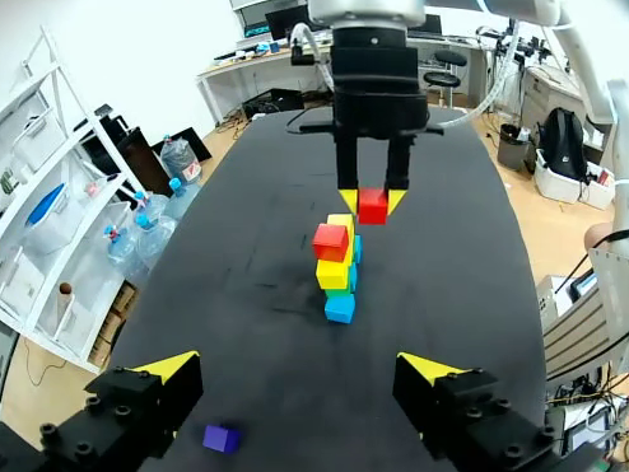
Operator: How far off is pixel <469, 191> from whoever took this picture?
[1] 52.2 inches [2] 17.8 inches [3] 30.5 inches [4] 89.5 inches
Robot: 2
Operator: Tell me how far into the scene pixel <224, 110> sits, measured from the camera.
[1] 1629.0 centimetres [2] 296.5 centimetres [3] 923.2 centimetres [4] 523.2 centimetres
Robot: 2
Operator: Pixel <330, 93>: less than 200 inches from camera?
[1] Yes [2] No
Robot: 1
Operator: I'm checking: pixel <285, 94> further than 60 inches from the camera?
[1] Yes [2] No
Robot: 1
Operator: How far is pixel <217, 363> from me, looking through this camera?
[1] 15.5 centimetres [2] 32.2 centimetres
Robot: 2
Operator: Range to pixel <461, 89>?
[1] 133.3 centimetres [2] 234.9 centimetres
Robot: 2
